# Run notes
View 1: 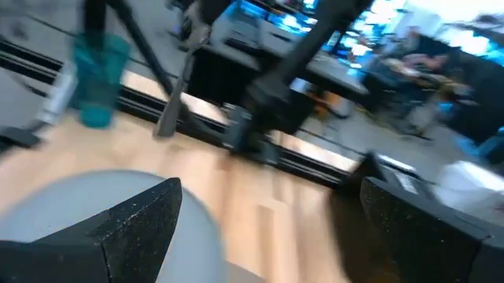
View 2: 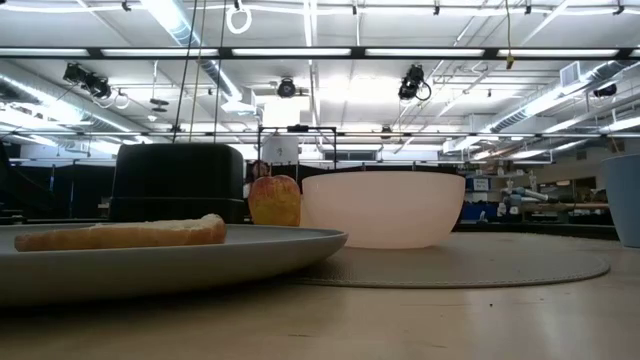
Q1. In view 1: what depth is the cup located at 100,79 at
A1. Along the camera's viewing axis, the cup located at 100,79 is 439 mm out.

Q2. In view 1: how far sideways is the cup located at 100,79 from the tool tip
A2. To line the gripper up with the cup located at 100,79, it needs to move 274 mm to the left.

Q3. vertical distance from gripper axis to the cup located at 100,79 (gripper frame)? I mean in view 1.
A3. The vertical component of the cup located at 100,79's offset from the gripper axis, in the wrist image, is 7 mm up.

